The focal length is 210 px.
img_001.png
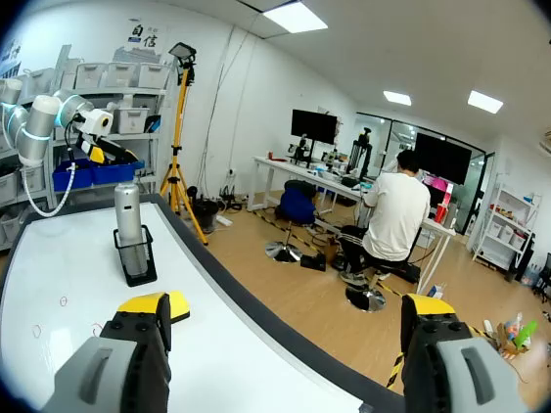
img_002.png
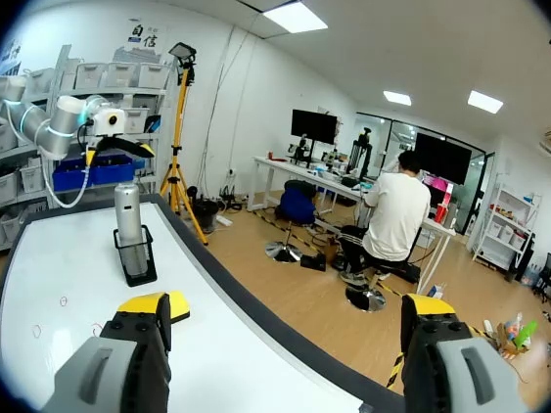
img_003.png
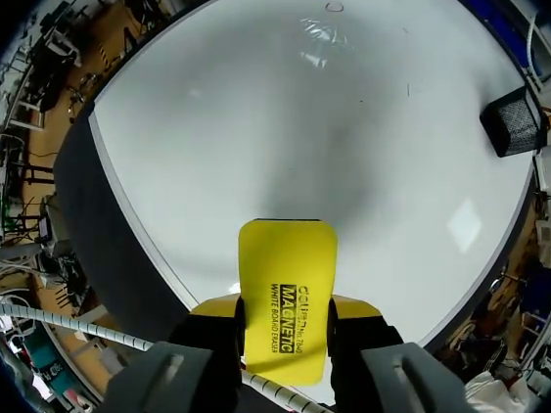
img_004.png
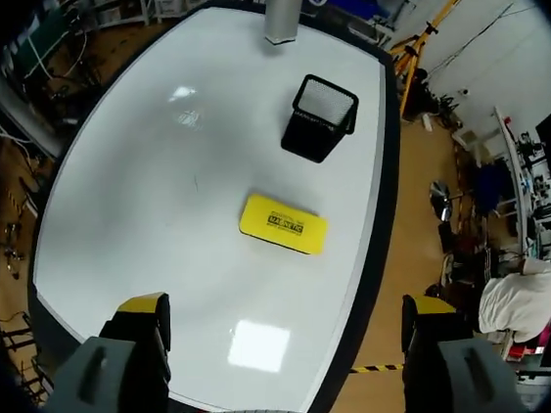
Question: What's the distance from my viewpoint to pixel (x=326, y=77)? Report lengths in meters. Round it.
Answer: 0.4 metres

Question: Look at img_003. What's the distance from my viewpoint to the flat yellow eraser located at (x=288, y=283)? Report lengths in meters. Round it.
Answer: 0.1 metres

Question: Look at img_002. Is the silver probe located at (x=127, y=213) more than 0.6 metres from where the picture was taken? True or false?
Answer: false

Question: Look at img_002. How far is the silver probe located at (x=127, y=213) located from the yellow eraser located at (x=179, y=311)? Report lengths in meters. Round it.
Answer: 0.2 metres

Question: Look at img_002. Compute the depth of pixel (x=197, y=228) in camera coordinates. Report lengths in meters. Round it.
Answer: 1.8 metres

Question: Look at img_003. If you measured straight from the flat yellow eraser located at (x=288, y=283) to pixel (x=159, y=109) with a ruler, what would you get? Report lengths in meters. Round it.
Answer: 0.2 metres

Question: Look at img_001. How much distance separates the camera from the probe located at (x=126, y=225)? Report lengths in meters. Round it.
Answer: 0.3 metres

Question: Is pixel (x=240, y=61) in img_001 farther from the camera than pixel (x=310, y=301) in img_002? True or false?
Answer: true

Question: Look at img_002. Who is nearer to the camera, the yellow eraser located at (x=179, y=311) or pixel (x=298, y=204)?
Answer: the yellow eraser located at (x=179, y=311)

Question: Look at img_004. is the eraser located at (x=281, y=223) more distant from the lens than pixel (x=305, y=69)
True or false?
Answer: false

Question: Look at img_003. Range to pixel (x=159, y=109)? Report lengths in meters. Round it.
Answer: 0.2 metres

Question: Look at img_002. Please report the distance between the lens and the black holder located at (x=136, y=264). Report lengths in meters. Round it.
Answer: 0.3 metres

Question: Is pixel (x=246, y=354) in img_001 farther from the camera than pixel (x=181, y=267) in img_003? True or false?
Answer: true

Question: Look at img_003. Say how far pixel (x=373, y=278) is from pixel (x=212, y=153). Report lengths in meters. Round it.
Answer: 0.2 metres

